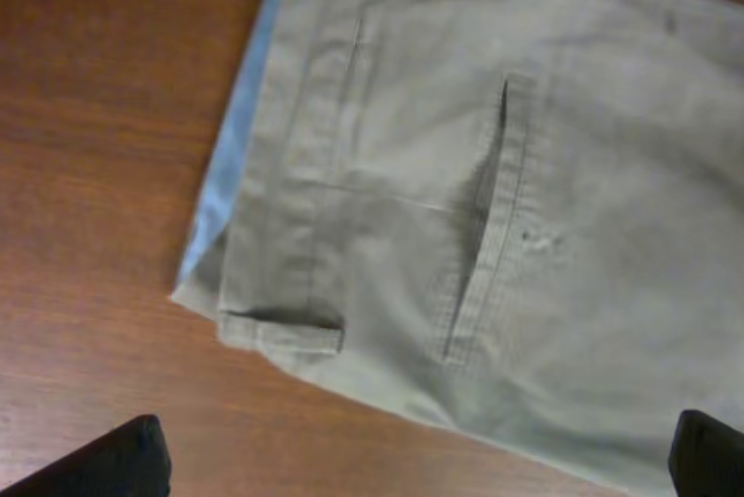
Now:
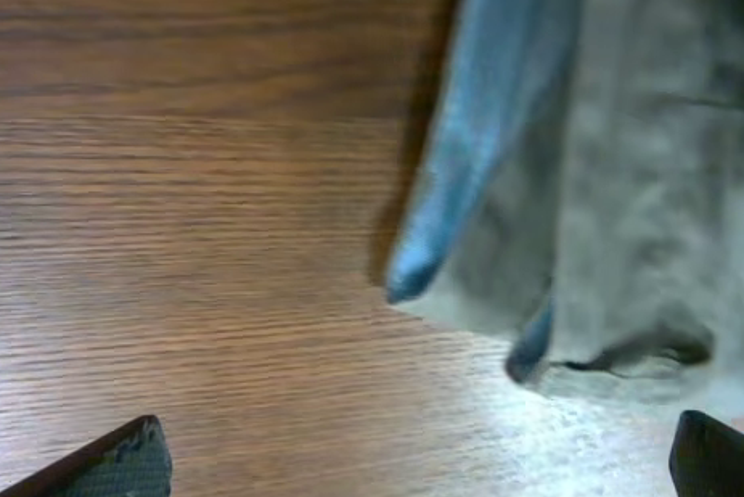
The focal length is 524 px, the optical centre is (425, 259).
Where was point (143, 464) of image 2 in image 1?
on the gripper
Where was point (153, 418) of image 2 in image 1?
on the gripper
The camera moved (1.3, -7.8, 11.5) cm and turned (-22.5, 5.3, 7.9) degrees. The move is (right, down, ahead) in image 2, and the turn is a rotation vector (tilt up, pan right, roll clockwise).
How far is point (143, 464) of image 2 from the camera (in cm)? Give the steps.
Match in image 1: it moves with the camera, so can't triangulate
Depth ≈ 8.7 cm
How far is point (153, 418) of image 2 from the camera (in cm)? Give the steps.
Match in image 1: it moves with the camera, so can't triangulate
Depth ≈ 9.2 cm
